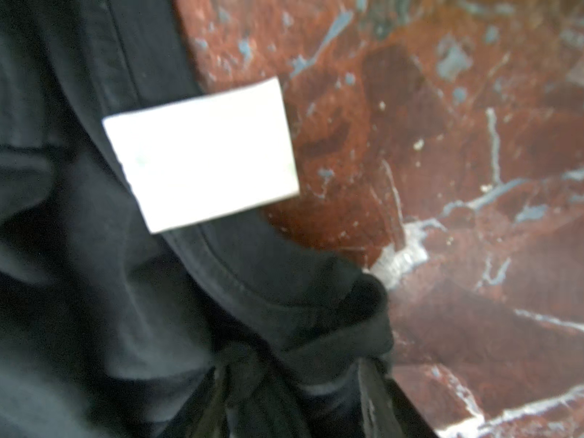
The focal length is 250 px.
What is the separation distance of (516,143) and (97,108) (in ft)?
0.38

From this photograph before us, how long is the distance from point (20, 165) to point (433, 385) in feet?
0.51

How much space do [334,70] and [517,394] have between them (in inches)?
5.07

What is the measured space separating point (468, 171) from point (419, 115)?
21 millimetres

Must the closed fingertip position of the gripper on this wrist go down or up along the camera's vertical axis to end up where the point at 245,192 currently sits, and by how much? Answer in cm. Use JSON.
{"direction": "up", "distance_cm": 5.9}

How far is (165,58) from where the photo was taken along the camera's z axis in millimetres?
69

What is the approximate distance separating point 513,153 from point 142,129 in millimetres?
104

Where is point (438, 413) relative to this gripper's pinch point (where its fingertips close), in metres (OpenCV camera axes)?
(0.061, 0.025, 0.007)

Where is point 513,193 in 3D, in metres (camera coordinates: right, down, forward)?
(0.065, -0.007, 0.071)

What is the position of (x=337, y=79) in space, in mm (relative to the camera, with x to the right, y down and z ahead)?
(12, -36, 67)

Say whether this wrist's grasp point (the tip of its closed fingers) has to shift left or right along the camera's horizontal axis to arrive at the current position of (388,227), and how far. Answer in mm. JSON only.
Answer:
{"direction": "right", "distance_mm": 31}

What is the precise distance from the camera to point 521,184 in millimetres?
70

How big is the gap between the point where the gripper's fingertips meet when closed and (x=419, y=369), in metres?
0.05

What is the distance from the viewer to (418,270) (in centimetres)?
8.2

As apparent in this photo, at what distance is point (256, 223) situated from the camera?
8.0 cm

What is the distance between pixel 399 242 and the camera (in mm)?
80

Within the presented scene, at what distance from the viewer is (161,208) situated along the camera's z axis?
0.249ft

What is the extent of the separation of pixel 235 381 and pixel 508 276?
0.10 meters

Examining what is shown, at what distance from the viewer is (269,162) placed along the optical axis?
0.247ft

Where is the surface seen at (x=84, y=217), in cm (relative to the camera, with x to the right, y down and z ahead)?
(-6.7, -0.1, 8.0)

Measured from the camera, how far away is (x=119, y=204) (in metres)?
0.08

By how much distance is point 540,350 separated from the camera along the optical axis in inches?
3.39
